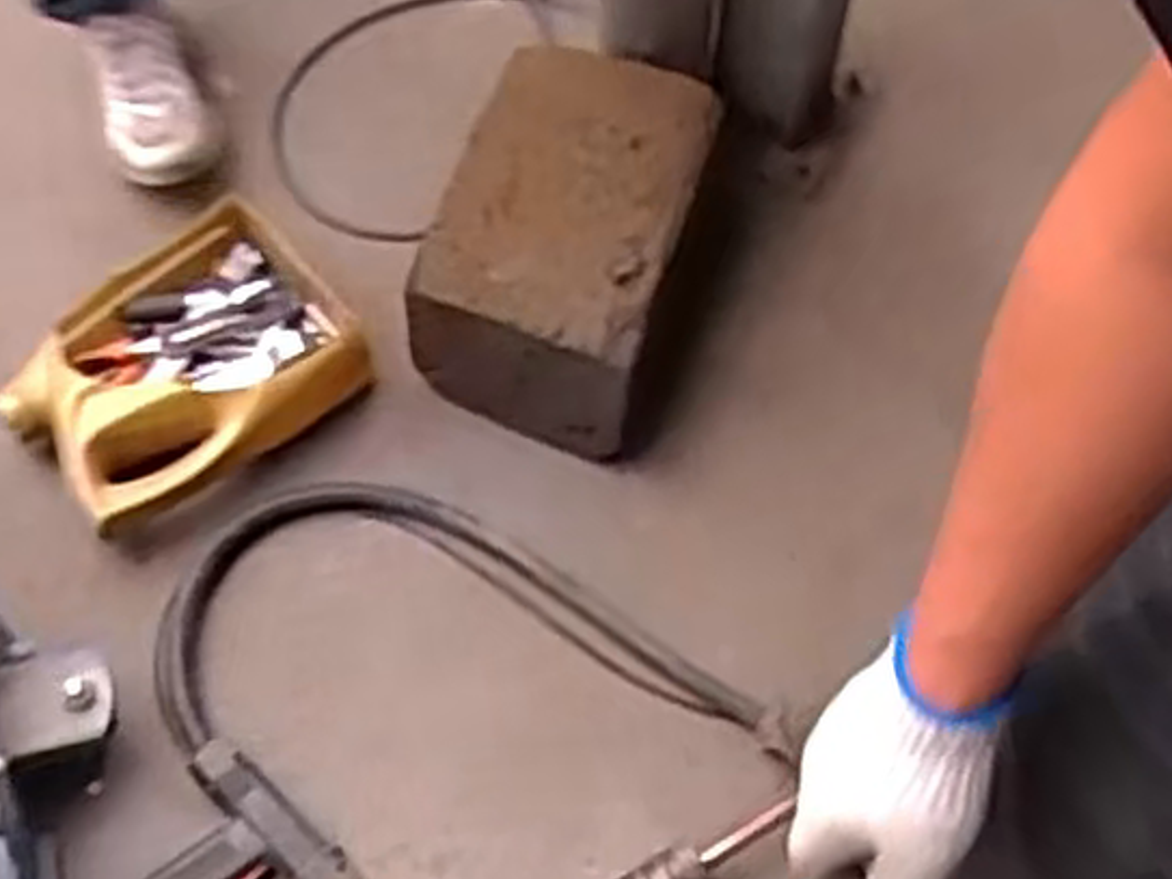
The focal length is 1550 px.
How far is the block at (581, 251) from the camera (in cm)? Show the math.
Edges: (603, 53), (507, 431)
Real span ≈ 35.4 cm
Span in the image = √((603 - 507)² + (431 - 53)²) = 390 px
Depth = focal length · real span / span in the image = 1550 · 35.4 / 390 = 140.7 cm
